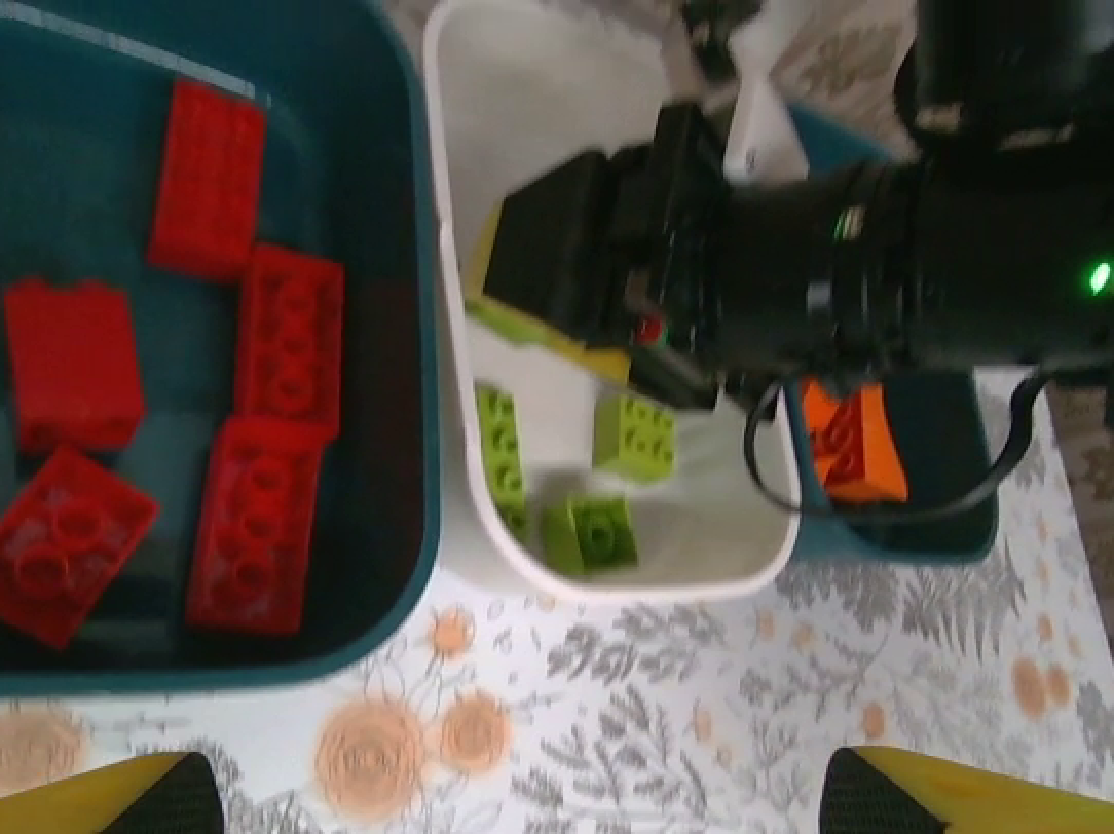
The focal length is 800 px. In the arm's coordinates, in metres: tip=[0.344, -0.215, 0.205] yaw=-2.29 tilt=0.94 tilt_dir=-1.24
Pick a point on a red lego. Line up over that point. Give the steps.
Red lego: pixel (75, 524)
Spot straight below the gripper: (176, 774)
Offset right in the image ~ -0.040 m
Offset up in the image ~ 0.067 m
Image right, in the arm's axes = (cos(yaw), sin(yaw)) = (cos(-2.29), sin(-2.29)) = (-0.659, -0.752)
Image up, in the arm's axes = (-sin(yaw), cos(yaw)) = (0.752, -0.659)
Move = offset right * image right + offset up * image up = -0.040 * (-0.659, -0.752) + 0.067 * (0.752, -0.659) = (0.077, -0.014) m
New position = tip + move = (0.344, -0.215) + (0.077, -0.014) = (0.421, -0.229) m
Length of the move = sqrt(0.077**2 + (-0.014)**2) = 0.078 m
Lined up to begin with (within 0.02 m)? 0.078 >= 0.02, so no
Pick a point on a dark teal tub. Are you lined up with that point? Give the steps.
Dark teal tub: pixel (1, 124)
Spot straight below the gripper: (176, 774)
Offset right in the image ~ -0.079 m
Offset up in the image ~ 0.202 m
Image right, in the arm's axes = (cos(yaw), sin(yaw)) = (cos(-2.29), sin(-2.29)) = (-0.659, -0.752)
Image up, in the arm's axes = (-sin(yaw), cos(yaw)) = (0.752, -0.659)
Move = offset right * image right + offset up * image up = -0.079 * (-0.659, -0.752) + 0.202 * (0.752, -0.659) = (0.204, -0.074) m
New position = tip + move = (0.344, -0.215) + (0.204, -0.074) = (0.548, -0.289) m
Length of the move = sqrt(0.204**2 + (-0.074)**2) = 0.217 m
Lined up (within 0.02 m)? 0.217 >= 0.02, so no
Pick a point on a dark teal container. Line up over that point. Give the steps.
Dark teal container: pixel (934, 409)
Spot straight below the gripper: (176, 774)
Offset right in the image ~ 0.377 m
Offset up in the image ~ 0.189 m
Image right, in the arm's axes = (cos(yaw), sin(yaw)) = (cos(-2.29), sin(-2.29)) = (-0.659, -0.752)
Image up, in the arm's axes = (-sin(yaw), cos(yaw)) = (0.752, -0.659)
Move = offset right * image right + offset up * image up = 0.377 * (-0.659, -0.752) + 0.189 * (0.752, -0.659) = (-0.106, -0.408) m
New position = tip + move = (0.344, -0.215) + (-0.106, -0.408) = (0.238, -0.623) m
Length of the move = sqrt((-0.106)**2 + (-0.408)**2) = 0.422 m
Lined up to begin with (within 0.02 m)? 0.422 >= 0.02, so no
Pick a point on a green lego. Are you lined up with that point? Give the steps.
Green lego: pixel (632, 430)
Spot straight below the gripper: (176, 774)
Offset right in the image ~ 0.170 m
Offset up in the image ~ 0.141 m
Image right, in the arm's axes = (cos(yaw), sin(yaw)) = (cos(-2.29), sin(-2.29)) = (-0.659, -0.752)
Image up, in the arm's axes = (-sin(yaw), cos(yaw)) = (0.752, -0.659)
Move = offset right * image right + offset up * image up = 0.170 * (-0.659, -0.752) + 0.141 * (0.752, -0.659) = (-0.006, -0.221) m
New position = tip + move = (0.344, -0.215) + (-0.006, -0.221) = (0.338, -0.436) m
Length of the move = sqrt((-0.006)**2 + (-0.221)**2) = 0.221 m
Lined up (within 0.02 m)? 0.221 >= 0.02, so no
